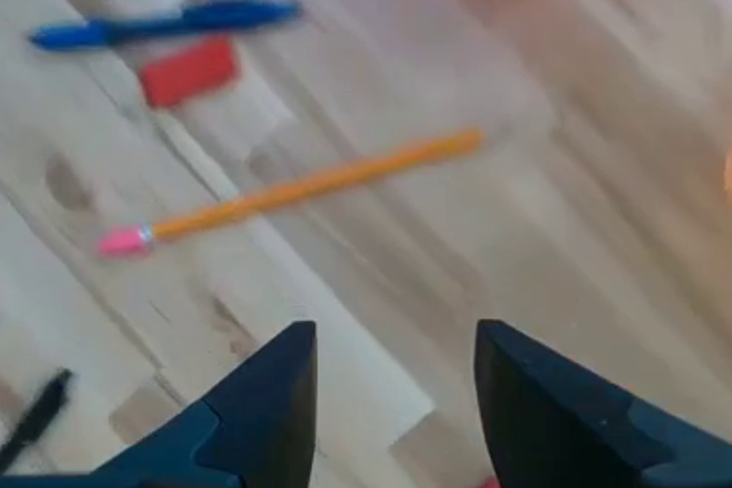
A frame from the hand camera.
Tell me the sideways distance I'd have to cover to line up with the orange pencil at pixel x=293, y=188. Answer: For the orange pencil at pixel x=293, y=188: 3.5 cm left.
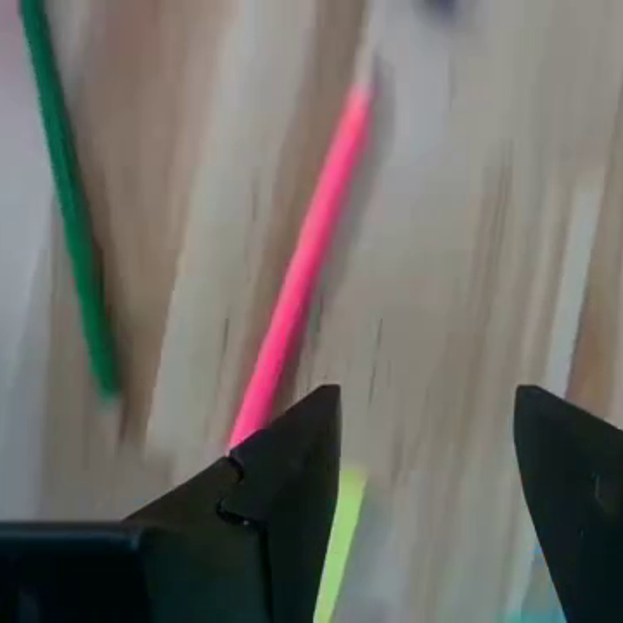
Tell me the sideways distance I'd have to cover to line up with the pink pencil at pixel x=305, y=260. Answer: For the pink pencil at pixel x=305, y=260: 3.6 cm left.
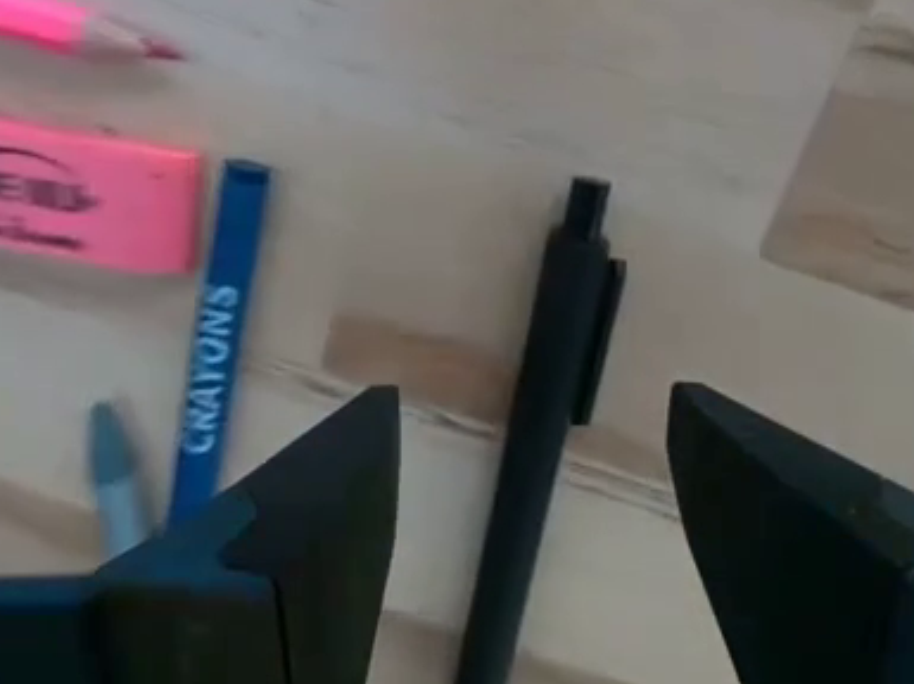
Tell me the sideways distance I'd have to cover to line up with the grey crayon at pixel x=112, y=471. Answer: For the grey crayon at pixel x=112, y=471: 7.6 cm left.
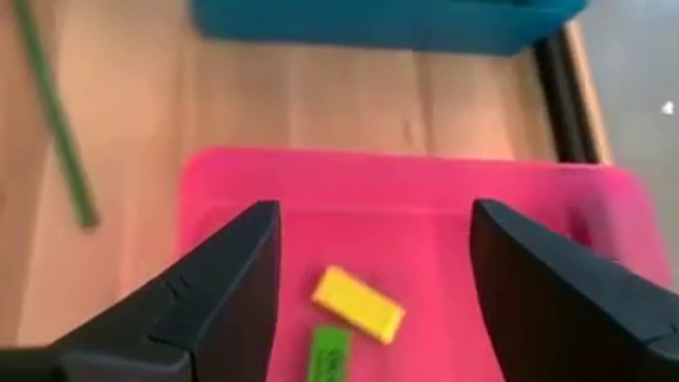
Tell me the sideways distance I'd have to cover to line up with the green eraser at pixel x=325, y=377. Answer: For the green eraser at pixel x=325, y=377: 1.2 cm left.
